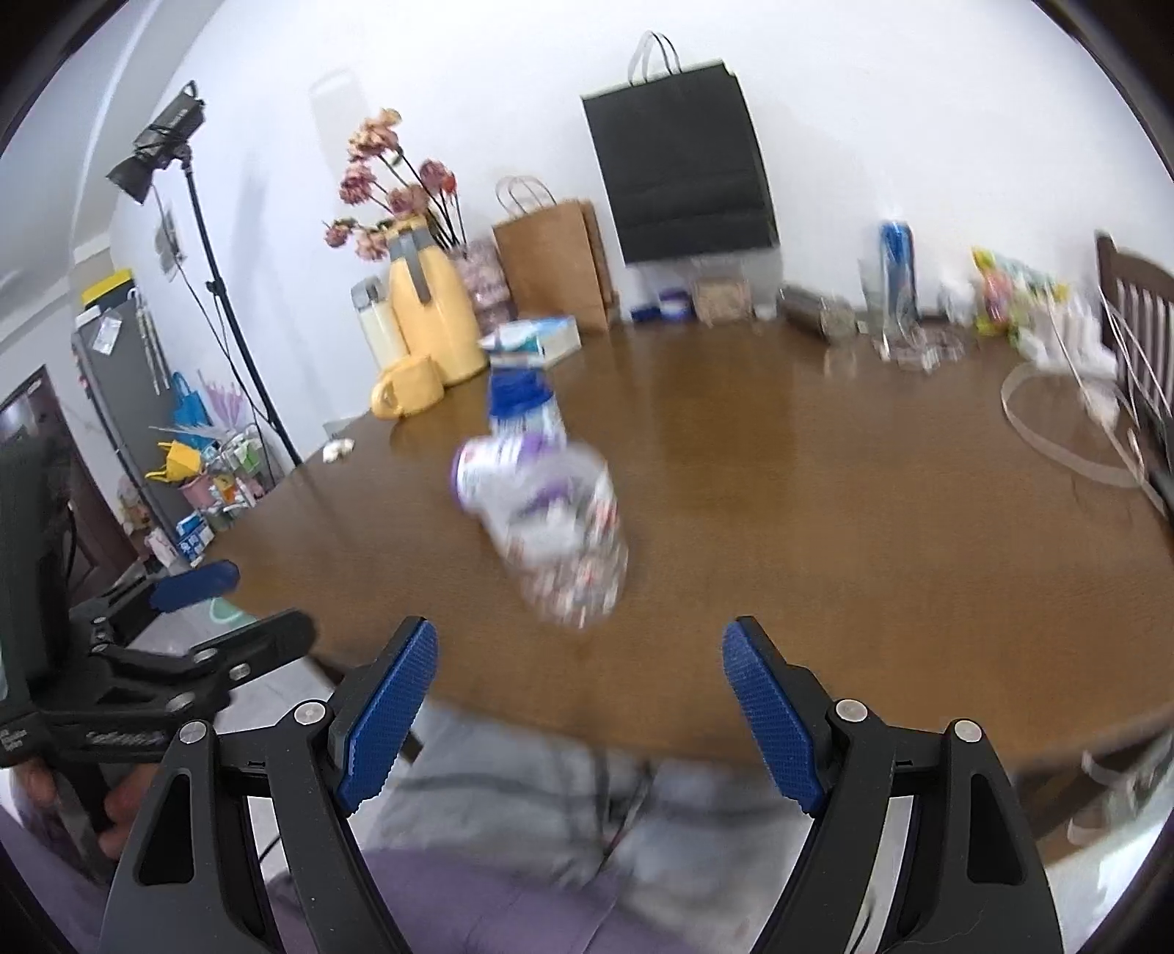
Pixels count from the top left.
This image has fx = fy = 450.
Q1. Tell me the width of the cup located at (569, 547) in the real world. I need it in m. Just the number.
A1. 0.070

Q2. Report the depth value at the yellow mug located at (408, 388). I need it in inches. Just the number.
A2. 26.1

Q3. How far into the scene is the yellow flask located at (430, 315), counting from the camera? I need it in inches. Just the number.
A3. 27.1

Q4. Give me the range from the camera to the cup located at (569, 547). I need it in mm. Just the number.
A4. 220

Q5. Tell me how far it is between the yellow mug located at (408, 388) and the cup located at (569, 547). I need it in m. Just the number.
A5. 0.554

